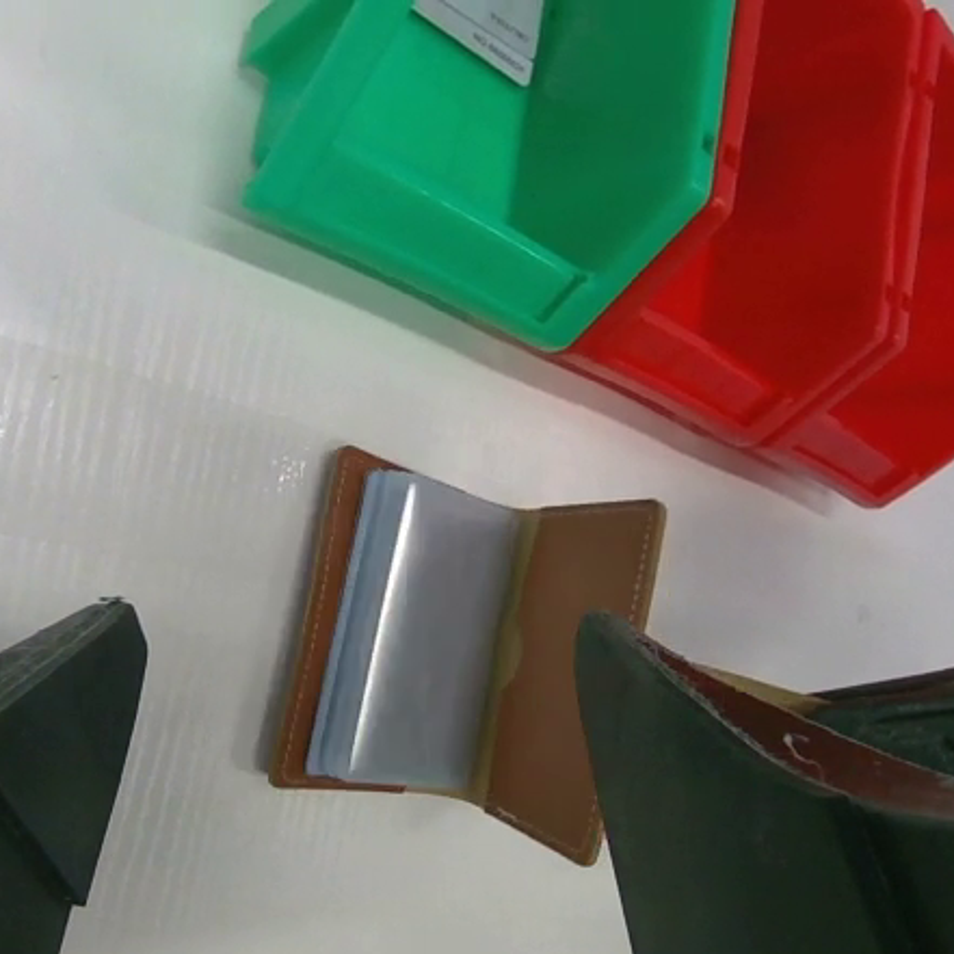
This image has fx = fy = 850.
[INFO] the card holder at pixel (585, 561) forward separation from the jaw tips along the gripper's axis (metres): 0.075
[INFO] sideways alignment to the card holder at pixel (585, 561) (metres; count right as positive): +0.067
